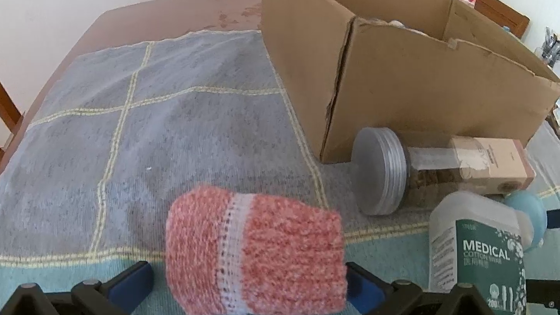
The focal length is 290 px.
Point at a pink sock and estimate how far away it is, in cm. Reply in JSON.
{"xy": [241, 254], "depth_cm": 11.8}
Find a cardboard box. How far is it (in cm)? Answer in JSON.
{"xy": [352, 71], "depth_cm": 13.5}
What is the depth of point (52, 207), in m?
0.17
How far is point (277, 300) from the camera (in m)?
0.11
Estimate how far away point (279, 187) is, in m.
0.18
